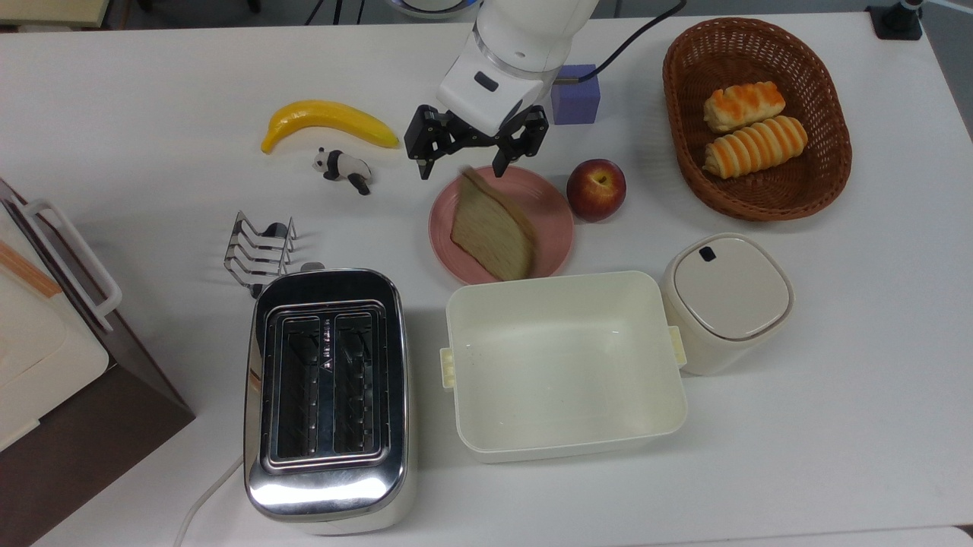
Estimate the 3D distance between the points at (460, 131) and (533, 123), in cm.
8.4
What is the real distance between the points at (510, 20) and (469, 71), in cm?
5.6
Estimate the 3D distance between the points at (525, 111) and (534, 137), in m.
0.09
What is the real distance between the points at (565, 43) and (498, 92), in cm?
7.0
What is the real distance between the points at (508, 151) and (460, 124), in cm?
7.7
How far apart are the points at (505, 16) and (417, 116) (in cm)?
17.0
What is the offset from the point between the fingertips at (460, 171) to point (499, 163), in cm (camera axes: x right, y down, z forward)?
4.6, -0.9, -0.2
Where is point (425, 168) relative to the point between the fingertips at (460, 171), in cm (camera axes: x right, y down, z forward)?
-3.7, 0.2, -3.5
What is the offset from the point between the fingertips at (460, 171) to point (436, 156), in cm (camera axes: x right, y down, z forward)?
-2.3, -0.7, -6.0
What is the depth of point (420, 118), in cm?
68.5
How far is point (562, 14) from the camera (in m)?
0.53
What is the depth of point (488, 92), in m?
0.58
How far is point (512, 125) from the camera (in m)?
0.67
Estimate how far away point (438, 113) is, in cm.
68.5
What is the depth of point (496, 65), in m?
0.59
